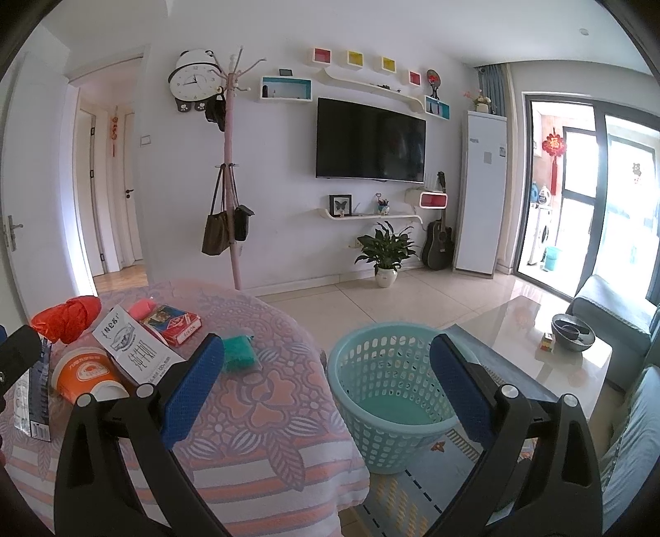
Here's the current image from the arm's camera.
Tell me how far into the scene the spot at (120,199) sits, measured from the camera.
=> 231.3 cm.
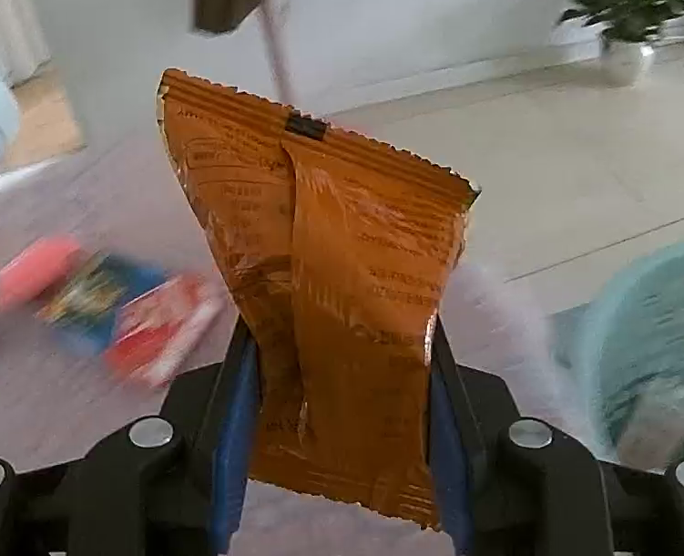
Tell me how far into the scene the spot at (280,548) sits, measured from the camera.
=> 20.7 cm.
